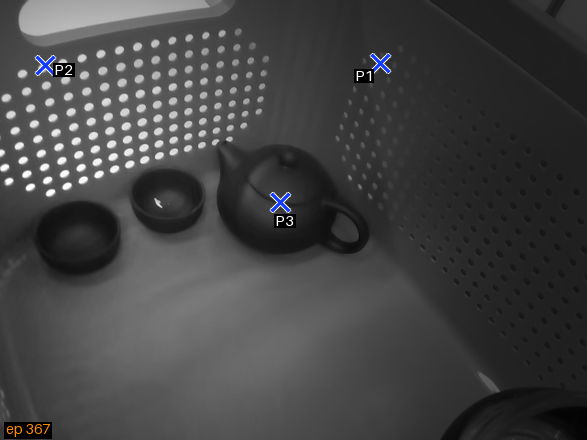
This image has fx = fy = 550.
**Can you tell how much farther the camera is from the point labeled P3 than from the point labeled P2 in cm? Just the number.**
8.1

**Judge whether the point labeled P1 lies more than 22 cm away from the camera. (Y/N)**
Y

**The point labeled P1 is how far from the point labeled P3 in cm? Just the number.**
10.8

